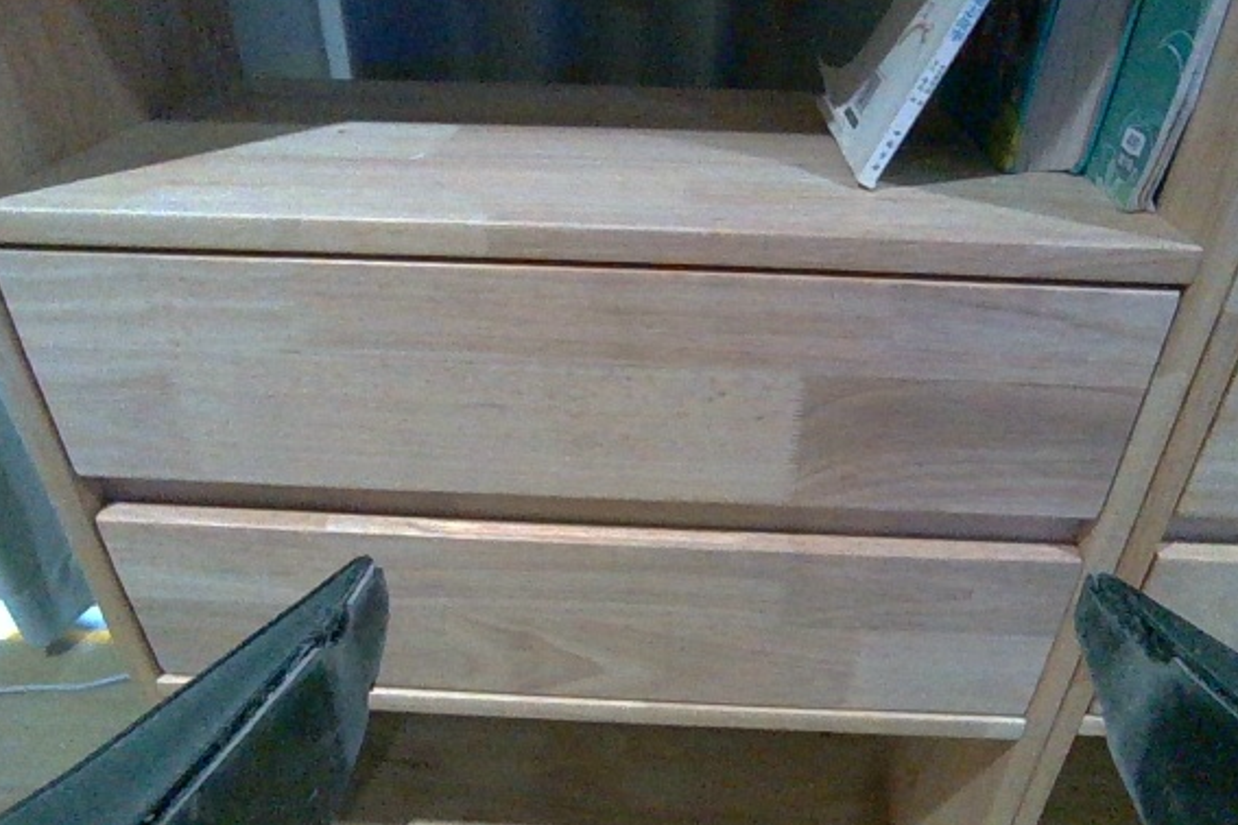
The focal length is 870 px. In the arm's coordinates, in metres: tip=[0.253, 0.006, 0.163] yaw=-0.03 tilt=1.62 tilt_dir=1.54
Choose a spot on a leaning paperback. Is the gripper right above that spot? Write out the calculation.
Leaning paperback: at (929, 31)
Spot straight below the gripper: below the image
Offset right in the image: about 0.130 m
Offset up in the image: about 0.388 m
Image right, in the arm's axes = (cos(yaw), sin(yaw)) = (cos(-0.03), sin(-0.03)) = (1.000, -0.030)
Image up, in the arm's axes = (-sin(yaw), cos(yaw)) = (0.030, 1.000)
Move = offset right * image right + offset up * image up = 0.130 * (1.000, -0.030) + 0.388 * (0.030, 1.000) = (0.142, 0.384) m
Goal = tip + move = (0.253, 0.006) + (0.142, 0.384) = (0.395, 0.390) m
Distance to move = sqrt(0.142^2 + 0.384^2) = 0.409 m
Lined up (within 0.02 m)? 0.409 >= 0.02, so no
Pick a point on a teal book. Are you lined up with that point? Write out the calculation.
Teal book: at (1167, 46)
Spot straight below the gripper: below the image
Offset right in the image: about 0.230 m
Offset up in the image: about 0.349 m
Image right, in the arm's axes = (cos(yaw), sin(yaw)) = (cos(-0.03), sin(-0.03)) = (1.000, -0.030)
Image up, in the arm's axes = (-sin(yaw), cos(yaw)) = (0.030, 1.000)
Move = offset right * image right + offset up * image up = 0.230 * (1.000, -0.030) + 0.349 * (0.030, 1.000) = (0.240, 0.342) m
Goal = tip + move = (0.253, 0.006) + (0.240, 0.342) = (0.493, 0.348) m
Distance to move = sqrt(0.240^2 + 0.342^2) = 0.418 m
Lined up (within 0.02 m)? 0.418 >= 0.02, so no
